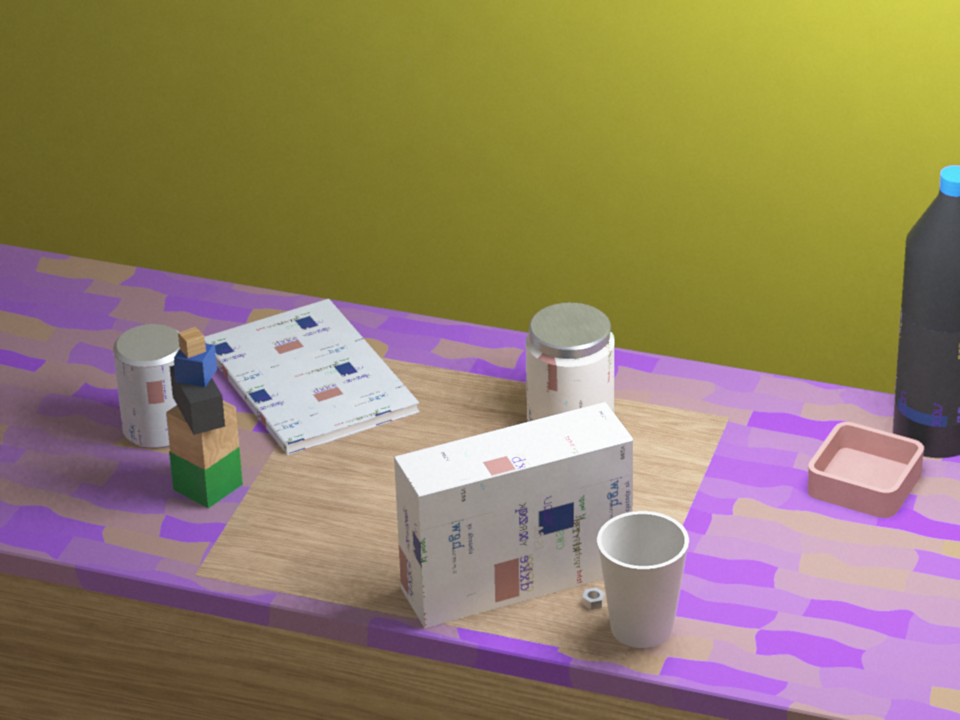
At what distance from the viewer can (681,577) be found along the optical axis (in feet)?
8.952

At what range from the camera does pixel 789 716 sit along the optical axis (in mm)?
2689

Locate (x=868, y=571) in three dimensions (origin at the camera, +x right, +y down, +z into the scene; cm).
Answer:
(37.5, 20.4, 284.1)

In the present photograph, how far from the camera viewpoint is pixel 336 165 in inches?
135.75

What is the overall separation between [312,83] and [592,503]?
818 millimetres

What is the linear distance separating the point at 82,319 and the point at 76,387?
0.419ft

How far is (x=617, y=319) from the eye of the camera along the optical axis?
3.443 metres

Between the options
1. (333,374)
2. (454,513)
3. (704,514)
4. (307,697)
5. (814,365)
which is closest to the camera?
(454,513)

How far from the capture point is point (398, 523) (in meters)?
2.787

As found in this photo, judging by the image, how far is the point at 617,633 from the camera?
2761mm

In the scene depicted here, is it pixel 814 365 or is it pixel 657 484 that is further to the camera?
pixel 814 365

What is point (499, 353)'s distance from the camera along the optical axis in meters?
3.154

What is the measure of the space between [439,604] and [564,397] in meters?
0.303

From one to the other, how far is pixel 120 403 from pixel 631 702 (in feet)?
3.043

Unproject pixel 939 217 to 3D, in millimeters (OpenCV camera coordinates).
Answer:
(445, -138, 2850)

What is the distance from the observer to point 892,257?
128.86 inches

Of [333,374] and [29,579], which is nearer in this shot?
[333,374]
